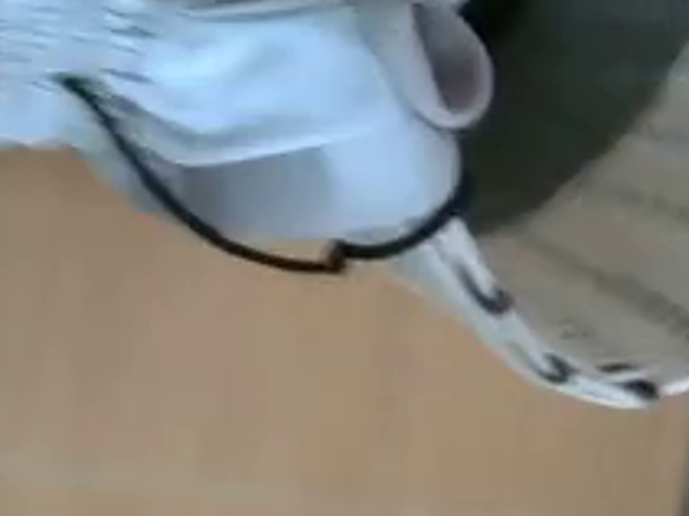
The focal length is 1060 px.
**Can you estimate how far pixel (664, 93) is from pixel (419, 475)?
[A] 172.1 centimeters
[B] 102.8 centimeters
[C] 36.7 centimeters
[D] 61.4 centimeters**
[C]

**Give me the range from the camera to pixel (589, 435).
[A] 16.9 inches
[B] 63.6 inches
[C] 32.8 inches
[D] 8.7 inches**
[C]

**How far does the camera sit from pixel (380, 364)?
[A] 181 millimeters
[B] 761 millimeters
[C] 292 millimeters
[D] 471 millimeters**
[B]

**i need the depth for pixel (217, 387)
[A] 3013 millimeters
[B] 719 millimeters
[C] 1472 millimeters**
[B]

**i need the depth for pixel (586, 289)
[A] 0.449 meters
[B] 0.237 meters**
[A]

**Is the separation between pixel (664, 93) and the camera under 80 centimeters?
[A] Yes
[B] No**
[A]

